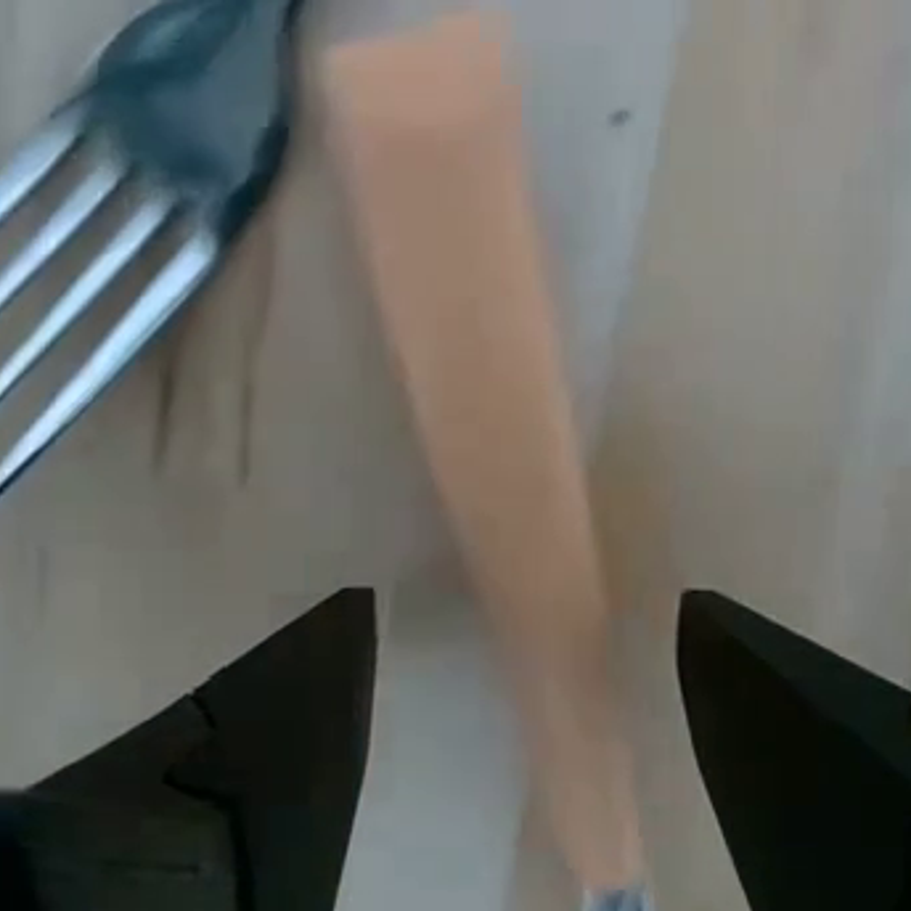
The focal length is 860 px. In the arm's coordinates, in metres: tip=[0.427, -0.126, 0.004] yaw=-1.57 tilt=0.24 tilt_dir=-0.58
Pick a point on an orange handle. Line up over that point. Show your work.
Orange handle: pixel (478, 425)
Going straight down, the gripper lands at: (506, 604)
Gap right in the image ~ -0.004 m
Gap up in the image ~ 0.025 m
Image right, in the arm's axes = (cos(yaw), sin(yaw)) = (cos(-1.57), sin(-1.57)) = (0.001, -1.000)
Image up, in the arm's axes = (-sin(yaw), cos(yaw)) = (1.000, 0.001)
Move = gap right * image right + gap up * image up = -0.004 * (0.001, -1.000) + 0.025 * (1.000, 0.001) = (0.025, 0.004) m
Target = tip + move = (0.427, -0.126) + (0.025, 0.004) = (0.452, -0.122) m
Length of the move = sqrt(0.025**2 + 0.004**2) = 0.025 m
Lined up to begin with (within 0.02 m)? 0.025 >= 0.02, so no
